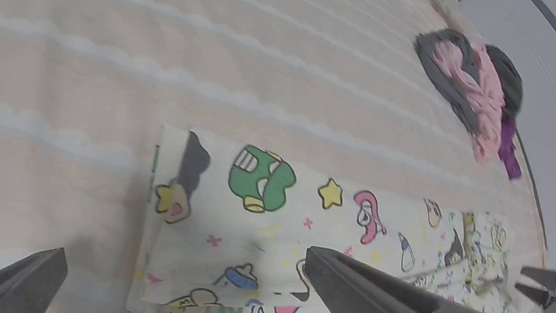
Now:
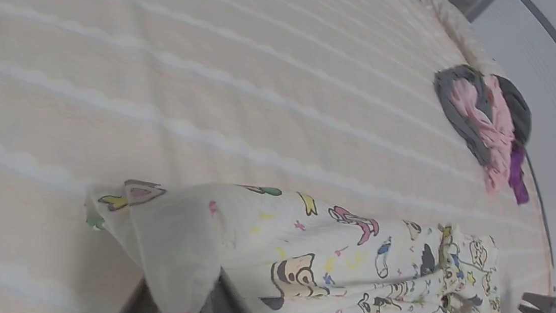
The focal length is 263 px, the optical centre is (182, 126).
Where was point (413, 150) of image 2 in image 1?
[388, 101]
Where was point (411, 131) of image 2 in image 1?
[386, 82]
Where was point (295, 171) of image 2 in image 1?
[222, 98]
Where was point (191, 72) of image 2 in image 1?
out of view
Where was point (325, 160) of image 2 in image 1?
[266, 92]
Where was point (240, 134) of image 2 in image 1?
[152, 54]
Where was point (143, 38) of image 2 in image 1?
out of view
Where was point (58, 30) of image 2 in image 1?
out of view
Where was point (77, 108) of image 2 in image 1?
out of view
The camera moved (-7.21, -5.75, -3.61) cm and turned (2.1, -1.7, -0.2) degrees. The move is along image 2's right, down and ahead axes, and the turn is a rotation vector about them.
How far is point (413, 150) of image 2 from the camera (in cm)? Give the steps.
Same point in image 1: (388, 101)
Lens distortion: too large to triangulate
Depth by eye ≈ 31.6 cm
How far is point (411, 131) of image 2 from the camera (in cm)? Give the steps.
Same point in image 1: (386, 82)
Lens distortion: too large to triangulate
Depth by eye ≈ 33.8 cm
